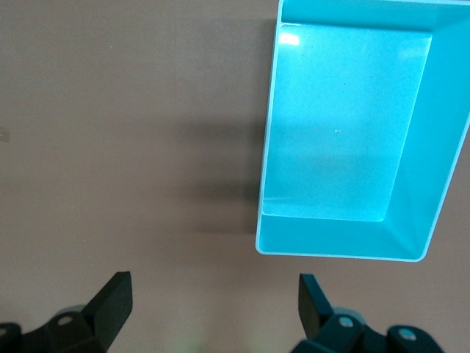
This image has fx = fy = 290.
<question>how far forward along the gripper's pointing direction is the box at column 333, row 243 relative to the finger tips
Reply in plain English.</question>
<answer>Looks like 247 mm.</answer>
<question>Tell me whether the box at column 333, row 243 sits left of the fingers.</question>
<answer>no</answer>
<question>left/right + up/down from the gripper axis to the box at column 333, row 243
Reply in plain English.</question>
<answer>Move the gripper 155 mm right and 67 mm down.</answer>
